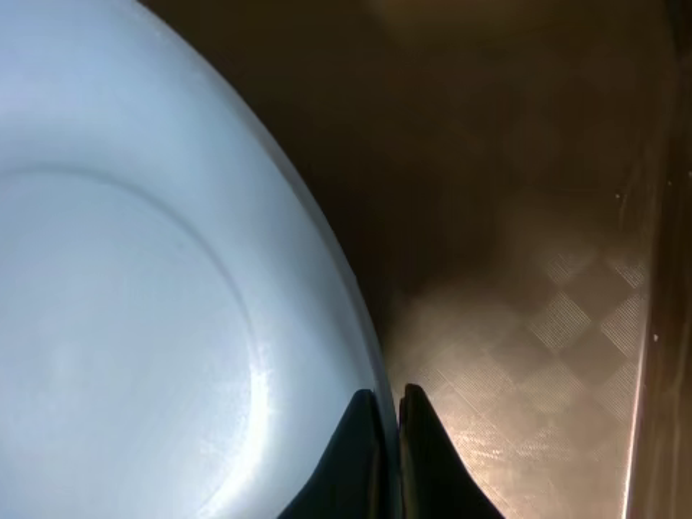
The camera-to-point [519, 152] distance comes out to 11.1 cm.
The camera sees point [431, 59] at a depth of 11.2 cm.
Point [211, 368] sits 13.6 cm from the camera.
